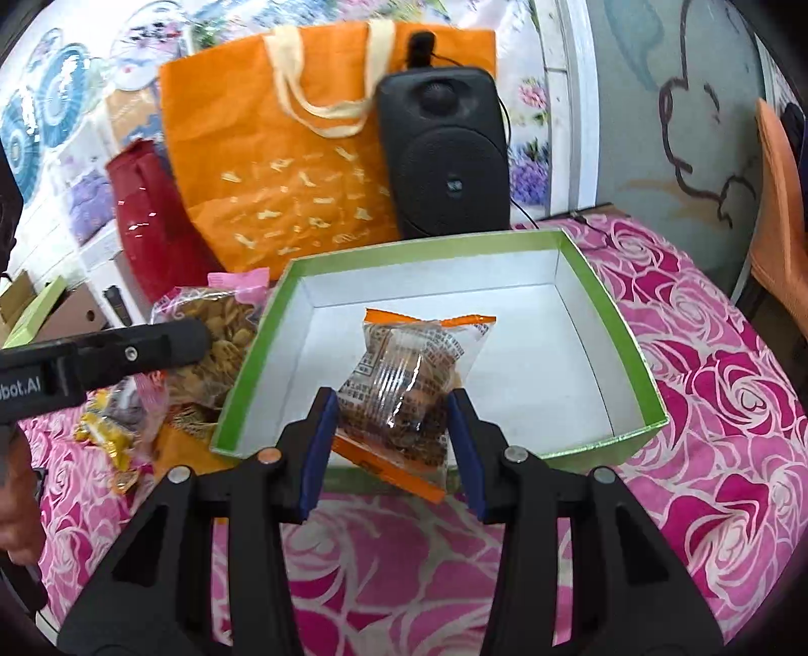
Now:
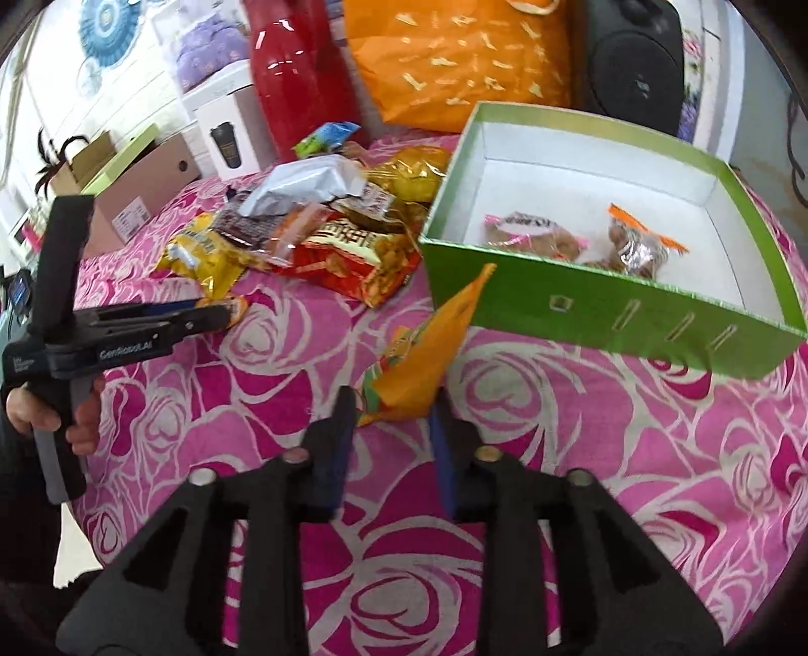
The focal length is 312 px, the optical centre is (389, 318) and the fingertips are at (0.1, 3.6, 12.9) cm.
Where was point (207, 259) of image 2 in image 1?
[109, 436]
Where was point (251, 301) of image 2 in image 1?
[144, 471]
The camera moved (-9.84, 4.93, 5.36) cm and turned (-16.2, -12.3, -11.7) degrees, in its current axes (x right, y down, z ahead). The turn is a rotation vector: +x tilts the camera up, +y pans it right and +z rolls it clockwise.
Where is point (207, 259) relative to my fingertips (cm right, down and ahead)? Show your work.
Match in image 1: (109, 436)
Lens distortion: too large to triangulate
Depth by eye ≈ 23.8 cm
Right of the camera ≈ -16.1 cm
Down from the camera ≈ -5.2 cm
From the fingertips = (right, down, depth) - fingertips = (-16.1, -5.2, 23.8) - (0.1, 3.6, 12.9) = (-16.2, -8.8, 10.9) cm
Between the fingers? no
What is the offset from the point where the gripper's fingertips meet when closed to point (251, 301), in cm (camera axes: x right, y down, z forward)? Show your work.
Match in image 1: (144, 471)
Lens distortion: too large to triangulate
Depth by eye ≈ 23.4 cm
Right of the camera ≈ -11.2 cm
Down from the camera ≈ -1.4 cm
From the fingertips = (right, down, depth) - fingertips = (-11.2, -1.4, 23.4) - (0.1, 3.6, 12.9) = (-11.3, -5.0, 10.5) cm
Between the fingers? no
